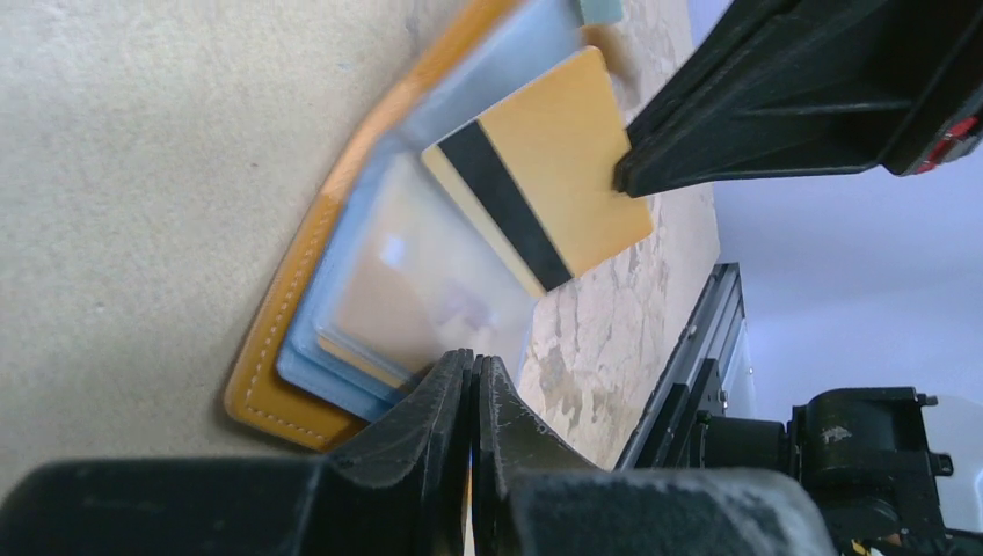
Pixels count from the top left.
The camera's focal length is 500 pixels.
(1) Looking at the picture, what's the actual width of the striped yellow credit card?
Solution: 2.1 inches
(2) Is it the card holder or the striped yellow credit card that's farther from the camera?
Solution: The striped yellow credit card
